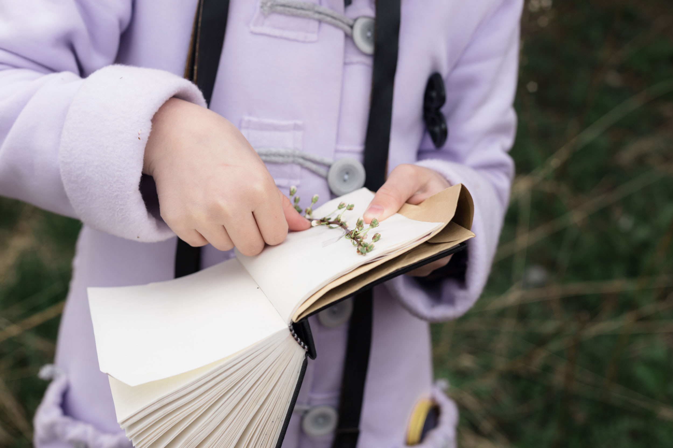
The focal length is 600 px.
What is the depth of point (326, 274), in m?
0.269
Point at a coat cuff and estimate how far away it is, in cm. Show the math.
Pixel: (116, 147)
Edges: (102, 230), (129, 66)
Apparent size = sqrt((129 - 102)**2 + (230 - 66)**2) = 166 px
Physical size ~ 8.2 cm
Depth = focal length * physical size / apparent size = 600 * 8.2 / 166 = 29.6 cm
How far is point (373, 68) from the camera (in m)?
0.362
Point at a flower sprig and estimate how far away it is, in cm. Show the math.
Pixel: (340, 224)
Edges: (290, 194), (375, 242)
Apparent size = sqrt((375 - 290)**2 + (242 - 194)**2) = 98 px
Physical size ~ 4.9 cm
Depth = focal length * physical size / apparent size = 600 * 4.9 / 98 = 30.0 cm
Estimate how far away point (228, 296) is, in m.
0.301
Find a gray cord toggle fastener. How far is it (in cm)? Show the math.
Pixel: (334, 175)
Edges: (255, 148), (364, 181)
Apparent size = sqrt((364 - 255)**2 + (181 - 148)**2) = 114 px
Physical size ~ 6.9 cm
Depth = focal length * physical size / apparent size = 600 * 6.9 / 114 = 36.3 cm
